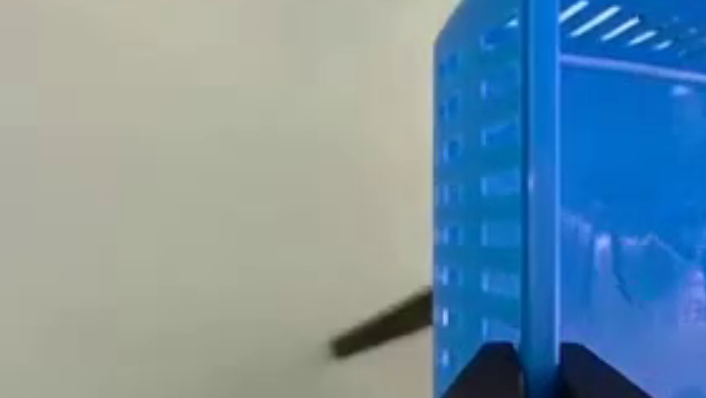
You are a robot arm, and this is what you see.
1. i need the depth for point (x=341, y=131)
approximately 19.8in
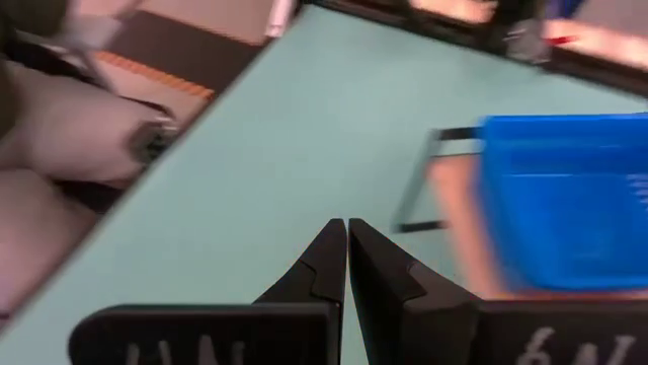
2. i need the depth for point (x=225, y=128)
approximately 19.6in
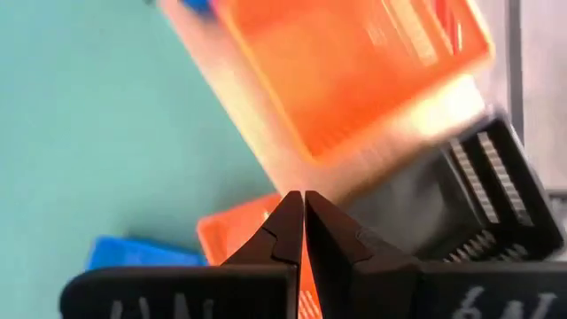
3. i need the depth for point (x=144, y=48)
approximately 13.6in
